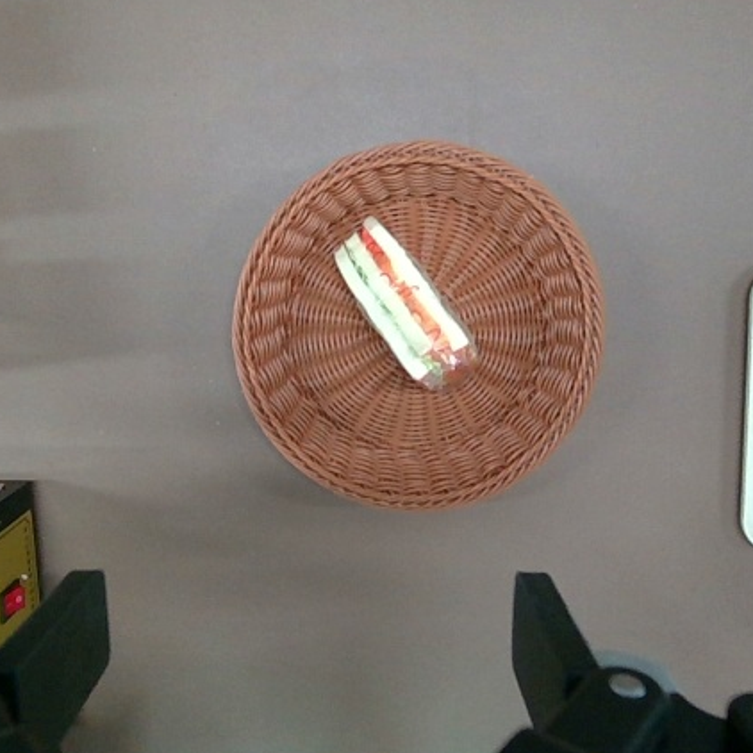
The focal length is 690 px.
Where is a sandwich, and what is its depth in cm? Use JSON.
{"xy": [402, 304], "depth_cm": 50.1}
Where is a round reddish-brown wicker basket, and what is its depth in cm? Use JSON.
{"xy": [309, 405], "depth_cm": 59.5}
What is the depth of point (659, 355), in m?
0.607
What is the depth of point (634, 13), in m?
0.562
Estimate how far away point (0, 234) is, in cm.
59.1
